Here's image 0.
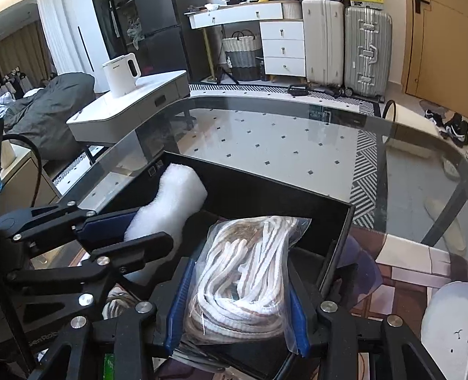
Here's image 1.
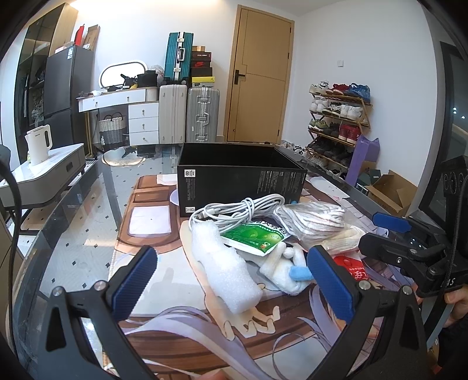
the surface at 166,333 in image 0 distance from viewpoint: 63 millimeters.
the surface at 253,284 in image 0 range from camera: 92 millimeters.
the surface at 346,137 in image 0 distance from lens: 346 millimeters.
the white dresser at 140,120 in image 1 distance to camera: 1634 millimeters.
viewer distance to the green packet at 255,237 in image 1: 175 millimeters.
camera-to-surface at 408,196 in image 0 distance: 229 millimeters.
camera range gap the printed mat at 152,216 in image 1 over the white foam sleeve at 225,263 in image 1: 98 millimeters.
